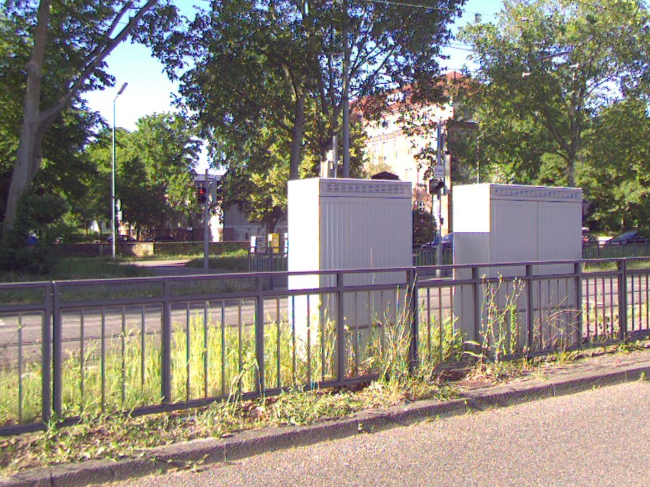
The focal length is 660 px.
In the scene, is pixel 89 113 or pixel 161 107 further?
pixel 161 107

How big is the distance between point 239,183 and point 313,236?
5065cm

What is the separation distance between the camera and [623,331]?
285 inches

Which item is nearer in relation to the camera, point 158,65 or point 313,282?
point 313,282

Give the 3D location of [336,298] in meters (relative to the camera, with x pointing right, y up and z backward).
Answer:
(0.09, -0.44, -5.49)

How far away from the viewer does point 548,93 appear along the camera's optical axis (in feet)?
129

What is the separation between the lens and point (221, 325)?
29.2ft

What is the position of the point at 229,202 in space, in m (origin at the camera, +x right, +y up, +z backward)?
(-10.02, 4.13, -68.13)

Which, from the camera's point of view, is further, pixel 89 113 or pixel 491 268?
pixel 89 113

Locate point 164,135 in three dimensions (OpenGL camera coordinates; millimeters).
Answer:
(-17178, 11109, -69638)

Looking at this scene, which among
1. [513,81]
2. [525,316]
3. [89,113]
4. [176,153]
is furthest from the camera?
[176,153]

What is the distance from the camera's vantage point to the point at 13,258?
18934mm

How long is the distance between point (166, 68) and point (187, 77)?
205 cm

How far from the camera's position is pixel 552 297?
662 centimetres

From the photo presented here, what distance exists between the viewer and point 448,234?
6810 mm

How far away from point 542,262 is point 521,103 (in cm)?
3551

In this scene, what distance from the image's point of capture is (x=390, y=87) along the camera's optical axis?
29.4 m

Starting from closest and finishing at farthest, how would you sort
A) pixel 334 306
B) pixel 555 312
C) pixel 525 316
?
pixel 334 306, pixel 525 316, pixel 555 312

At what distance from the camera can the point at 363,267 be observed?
5351mm

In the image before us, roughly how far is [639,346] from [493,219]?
2092 mm

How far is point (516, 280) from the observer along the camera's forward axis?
6.69 m

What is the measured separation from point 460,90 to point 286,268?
118 ft

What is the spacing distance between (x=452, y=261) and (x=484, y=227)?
1.72 ft
